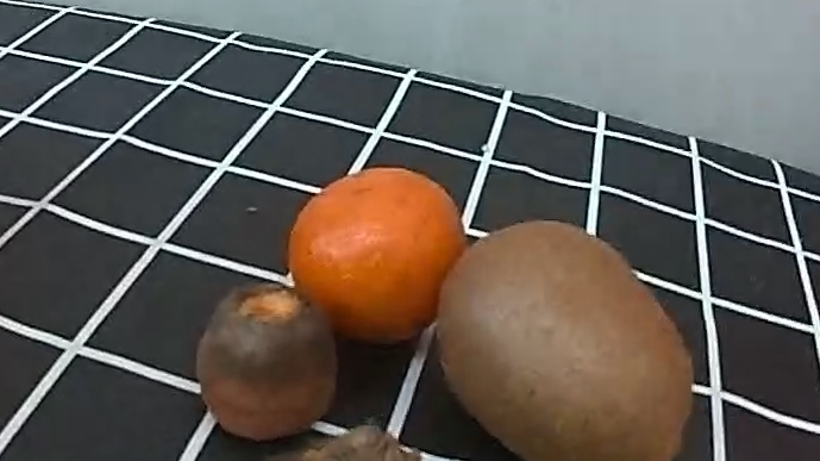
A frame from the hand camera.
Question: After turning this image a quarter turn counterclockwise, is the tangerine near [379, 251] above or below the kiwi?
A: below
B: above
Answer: A: below

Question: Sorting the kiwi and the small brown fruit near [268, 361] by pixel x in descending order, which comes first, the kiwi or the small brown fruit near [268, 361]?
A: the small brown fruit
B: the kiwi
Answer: B: the kiwi

